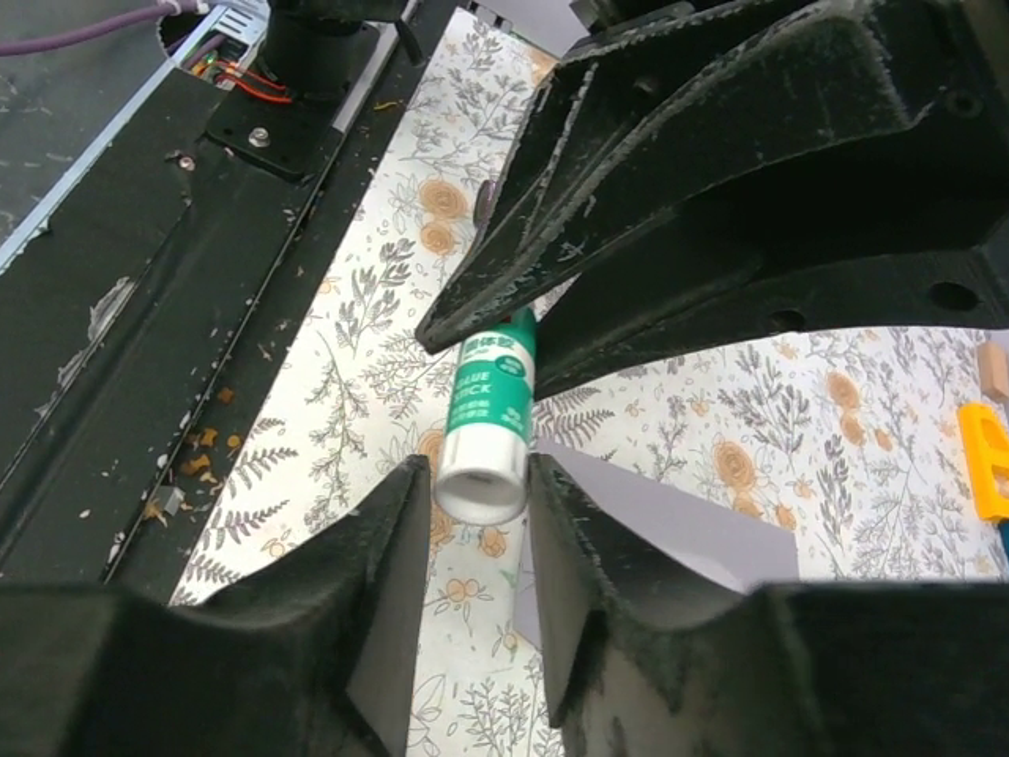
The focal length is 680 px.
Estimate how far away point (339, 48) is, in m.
0.482
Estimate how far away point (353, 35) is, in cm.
47.9
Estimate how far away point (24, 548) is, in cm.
31.1
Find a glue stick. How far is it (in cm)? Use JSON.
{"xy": [486, 445], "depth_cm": 13.8}
